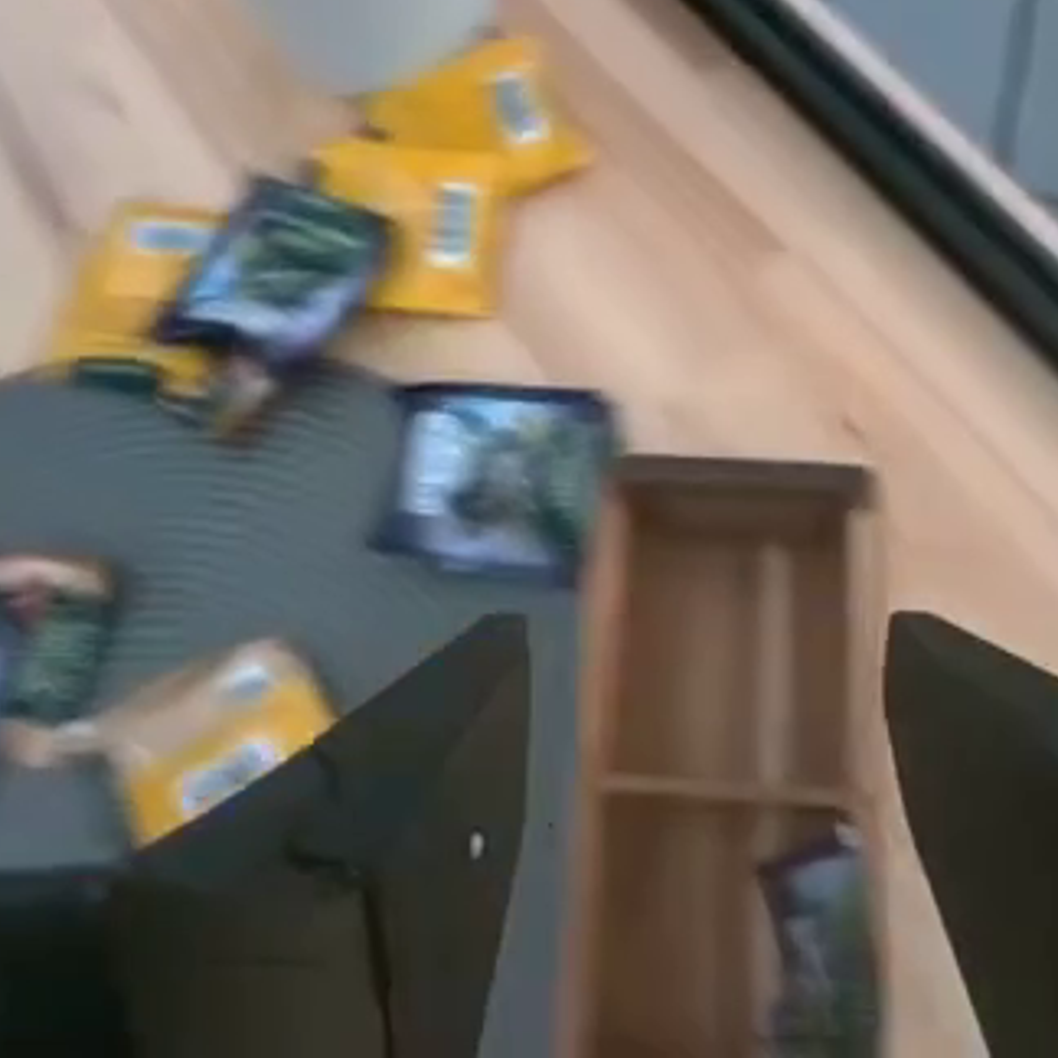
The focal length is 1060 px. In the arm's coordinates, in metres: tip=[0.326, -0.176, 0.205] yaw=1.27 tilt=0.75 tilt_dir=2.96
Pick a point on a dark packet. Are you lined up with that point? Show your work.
Dark packet: pixel (507, 448)
Where the gripper would land if lowered straight down: (735, 801)
Offset right in the image: about -0.067 m
Offset up in the image: about 0.109 m
Image right, in the arm's axes = (cos(yaw), sin(yaw)) = (cos(1.27), sin(1.27)) = (0.296, 0.955)
Image up, in the arm's axes = (-sin(yaw), cos(yaw)) = (-0.955, 0.296)
Move = offset right * image right + offset up * image up = -0.067 * (0.296, 0.955) + 0.109 * (-0.955, 0.296) = (-0.124, -0.032) m
New position = tip + move = (0.326, -0.176) + (-0.124, -0.032) = (0.202, -0.208) m
Distance to move = sqrt((-0.124)^2 + (-0.032)^2) = 0.128 m
Lined up (within 0.02 m)? 0.128 >= 0.02, so no
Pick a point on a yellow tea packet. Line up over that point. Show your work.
Yellow tea packet: pixel (435, 191)
Where the gripper would land if lowered straight down: (735, 801)
Offset right in the image: about -0.097 m
Offset up in the image: about 0.210 m
Image right, in the arm's axes = (cos(yaw), sin(yaw)) = (cos(1.27), sin(1.27)) = (0.296, 0.955)
Image up, in the arm's axes = (-sin(yaw), cos(yaw)) = (-0.955, 0.296)
Move = offset right * image right + offset up * image up = -0.097 * (0.296, 0.955) + 0.210 * (-0.955, 0.296) = (-0.229, -0.030) m
New position = tip + move = (0.326, -0.176) + (-0.229, -0.030) = (0.097, -0.206) m
Distance to move = sqrt((-0.229)^2 + (-0.030)^2) = 0.231 m
Already lined up (within 0.02 m)? 0.231 >= 0.02, so no
